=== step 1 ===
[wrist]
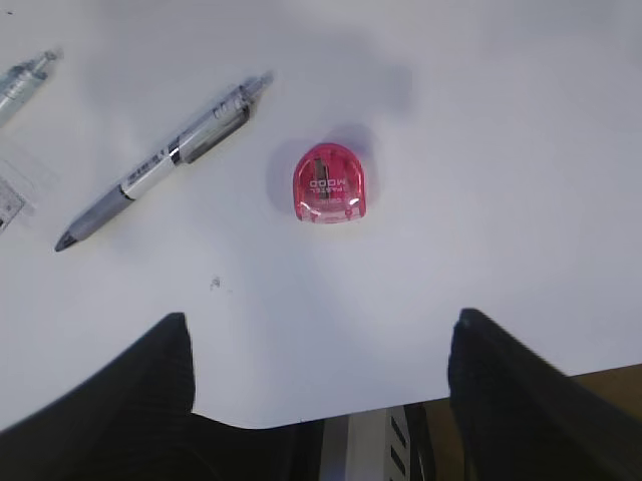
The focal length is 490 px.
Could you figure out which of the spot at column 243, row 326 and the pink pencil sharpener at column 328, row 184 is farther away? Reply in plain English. The spot at column 243, row 326 is farther.
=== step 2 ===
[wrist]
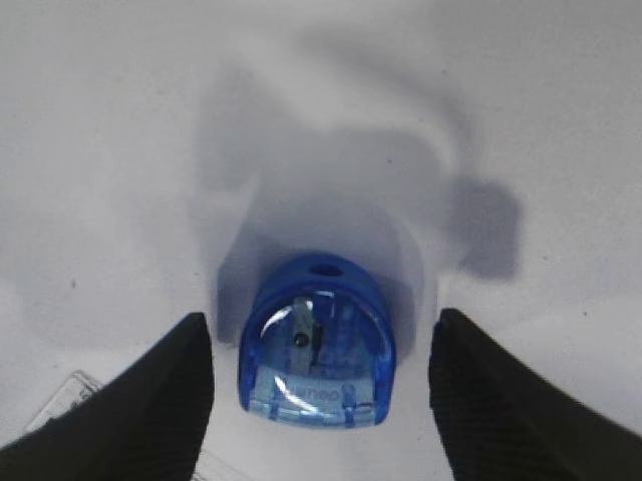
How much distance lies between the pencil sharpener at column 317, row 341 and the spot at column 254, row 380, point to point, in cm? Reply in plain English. Roughly 1.8 cm in a straight line.
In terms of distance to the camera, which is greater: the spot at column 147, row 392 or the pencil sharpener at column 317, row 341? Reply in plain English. I'd go with the pencil sharpener at column 317, row 341.
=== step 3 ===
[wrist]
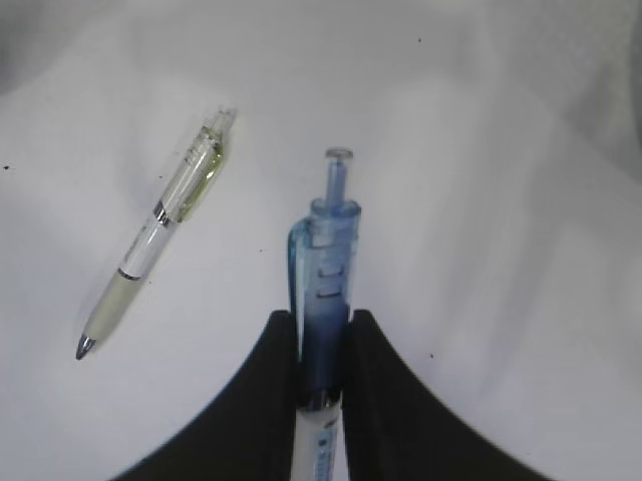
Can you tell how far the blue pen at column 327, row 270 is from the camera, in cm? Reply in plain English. Close to 10.4 cm.
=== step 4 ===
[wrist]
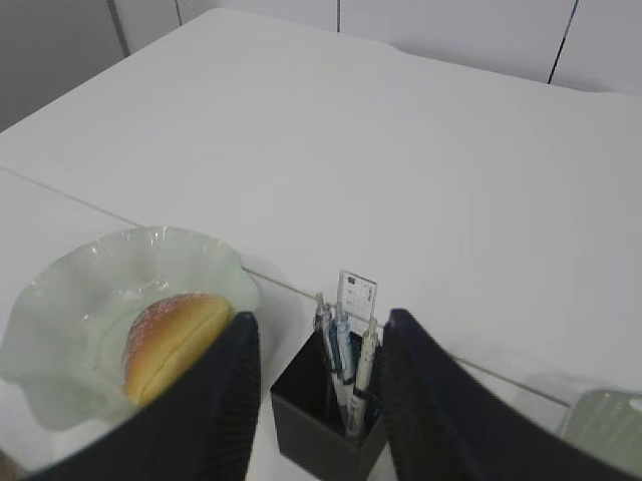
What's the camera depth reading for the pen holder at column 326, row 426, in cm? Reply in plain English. Depth: 32.5 cm.
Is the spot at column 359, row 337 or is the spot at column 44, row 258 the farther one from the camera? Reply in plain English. The spot at column 44, row 258 lies farther out.
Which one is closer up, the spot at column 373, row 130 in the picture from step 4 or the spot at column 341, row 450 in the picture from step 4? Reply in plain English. Going with the spot at column 341, row 450 in the picture from step 4.
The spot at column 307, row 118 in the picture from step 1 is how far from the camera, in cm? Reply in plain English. It's roughly 25.5 cm from the lens.
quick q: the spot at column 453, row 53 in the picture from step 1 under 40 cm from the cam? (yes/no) Yes
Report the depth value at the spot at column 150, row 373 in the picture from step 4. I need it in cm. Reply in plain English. Looks like 40.2 cm.
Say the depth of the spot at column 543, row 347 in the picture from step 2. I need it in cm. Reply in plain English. It's 12.8 cm away.
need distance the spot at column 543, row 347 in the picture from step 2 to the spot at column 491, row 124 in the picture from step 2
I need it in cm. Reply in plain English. My estimate is 6.0 cm.
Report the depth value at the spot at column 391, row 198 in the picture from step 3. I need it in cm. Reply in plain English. 24.7 cm, roughly.
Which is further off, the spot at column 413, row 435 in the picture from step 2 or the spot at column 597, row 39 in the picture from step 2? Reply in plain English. The spot at column 413, row 435 in the picture from step 2 lies farther out.
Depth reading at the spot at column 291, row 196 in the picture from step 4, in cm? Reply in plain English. I'd say 63.5 cm.
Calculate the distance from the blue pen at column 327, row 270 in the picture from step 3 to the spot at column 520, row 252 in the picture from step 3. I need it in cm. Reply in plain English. Looks like 17.3 cm.
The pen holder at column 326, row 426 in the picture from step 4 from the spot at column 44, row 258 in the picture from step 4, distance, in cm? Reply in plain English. Just about 41.1 cm.
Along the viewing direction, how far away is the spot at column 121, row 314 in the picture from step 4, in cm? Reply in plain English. 50.5 cm.
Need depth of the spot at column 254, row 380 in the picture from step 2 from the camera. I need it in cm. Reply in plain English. The depth is 11.6 cm.
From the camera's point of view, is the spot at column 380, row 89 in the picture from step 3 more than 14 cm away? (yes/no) Yes
